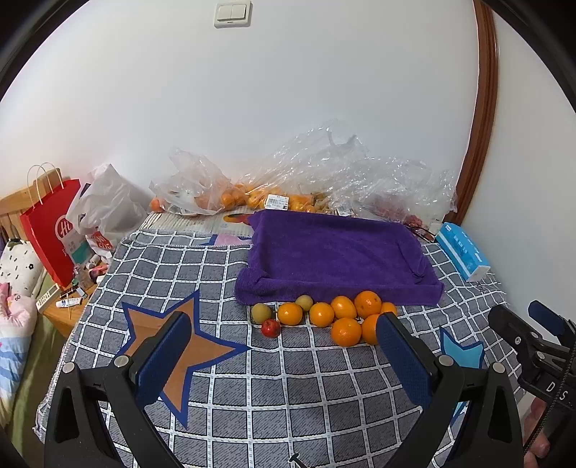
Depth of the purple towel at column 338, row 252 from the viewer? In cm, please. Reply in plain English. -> About 42.1 centimeters.
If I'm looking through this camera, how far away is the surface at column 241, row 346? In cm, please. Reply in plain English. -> It's about 25.1 centimeters away.
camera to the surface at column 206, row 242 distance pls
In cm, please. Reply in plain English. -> It's roughly 40.7 centimeters from the lens.
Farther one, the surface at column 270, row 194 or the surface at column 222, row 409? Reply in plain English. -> The surface at column 270, row 194 lies farther out.
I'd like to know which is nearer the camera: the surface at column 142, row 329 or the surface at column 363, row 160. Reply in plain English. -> The nearer one is the surface at column 142, row 329.
